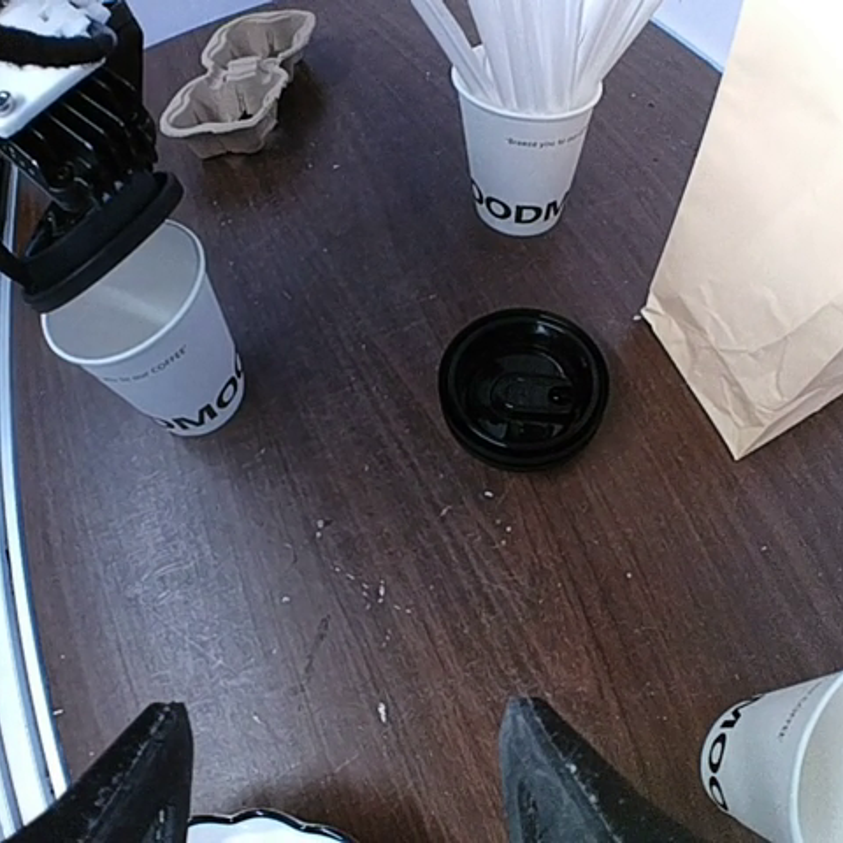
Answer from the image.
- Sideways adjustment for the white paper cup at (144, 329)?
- Left by 0.092 meters
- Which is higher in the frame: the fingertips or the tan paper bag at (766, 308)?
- The tan paper bag at (766, 308)
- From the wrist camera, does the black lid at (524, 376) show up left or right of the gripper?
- Right
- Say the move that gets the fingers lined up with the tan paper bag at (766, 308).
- Right by 0.190 meters, then up by 0.045 meters
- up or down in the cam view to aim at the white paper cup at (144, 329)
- Up
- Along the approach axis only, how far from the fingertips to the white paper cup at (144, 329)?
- 0.200 meters
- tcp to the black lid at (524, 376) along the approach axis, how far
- 0.230 meters
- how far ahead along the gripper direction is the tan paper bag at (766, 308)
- 0.154 meters
